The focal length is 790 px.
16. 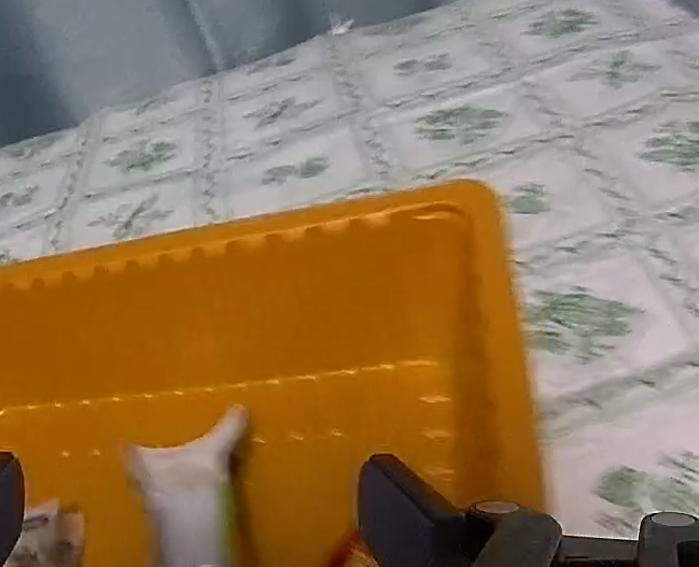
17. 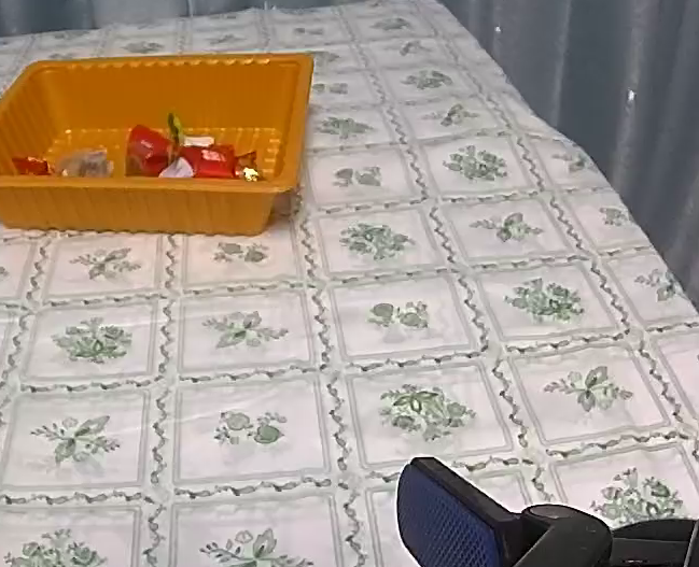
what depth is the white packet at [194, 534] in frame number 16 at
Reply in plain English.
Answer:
That's 256 millimeters.
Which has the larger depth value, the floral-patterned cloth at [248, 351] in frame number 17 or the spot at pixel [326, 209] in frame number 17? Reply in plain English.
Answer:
The spot at pixel [326, 209] in frame number 17 is deeper.
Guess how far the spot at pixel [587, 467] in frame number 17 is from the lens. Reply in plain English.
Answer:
Roughly 421 millimeters.
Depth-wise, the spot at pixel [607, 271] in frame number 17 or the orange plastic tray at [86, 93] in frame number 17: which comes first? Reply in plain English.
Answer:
The spot at pixel [607, 271] in frame number 17 is closer to the camera.
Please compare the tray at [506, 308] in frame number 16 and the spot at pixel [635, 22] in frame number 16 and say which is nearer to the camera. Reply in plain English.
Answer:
The tray at [506, 308] in frame number 16, I think.
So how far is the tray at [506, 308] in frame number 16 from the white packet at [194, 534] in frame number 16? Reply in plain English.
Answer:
Approximately 125 millimeters.
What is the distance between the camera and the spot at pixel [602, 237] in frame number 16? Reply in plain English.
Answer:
I'd estimate 353 millimeters.
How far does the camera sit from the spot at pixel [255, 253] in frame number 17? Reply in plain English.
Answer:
That's 583 millimeters.
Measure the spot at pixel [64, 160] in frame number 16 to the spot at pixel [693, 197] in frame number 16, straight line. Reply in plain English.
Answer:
Around 432 millimeters, point to point.
